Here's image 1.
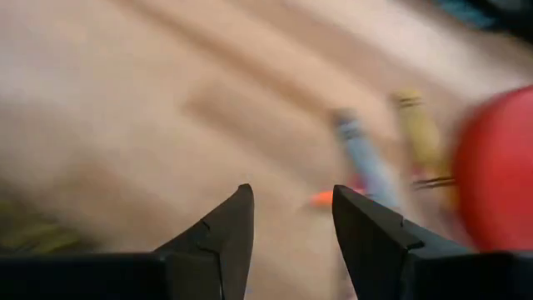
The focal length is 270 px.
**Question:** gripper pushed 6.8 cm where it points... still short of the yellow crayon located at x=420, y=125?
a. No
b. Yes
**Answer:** b.

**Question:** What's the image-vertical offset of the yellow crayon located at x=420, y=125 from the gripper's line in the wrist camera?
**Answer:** 0.2 cm up

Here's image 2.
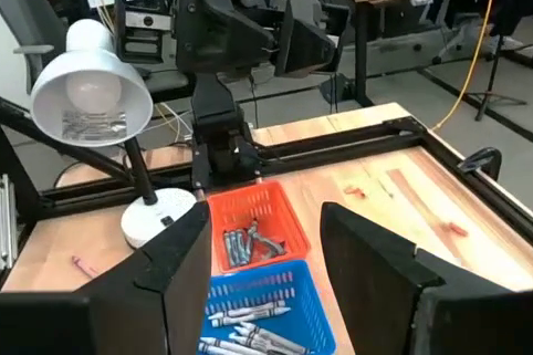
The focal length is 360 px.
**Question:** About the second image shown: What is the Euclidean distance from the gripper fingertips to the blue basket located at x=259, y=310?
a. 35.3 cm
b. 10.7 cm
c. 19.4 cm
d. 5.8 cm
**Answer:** a.

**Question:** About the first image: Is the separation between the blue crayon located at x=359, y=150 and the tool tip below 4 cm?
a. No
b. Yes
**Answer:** a.

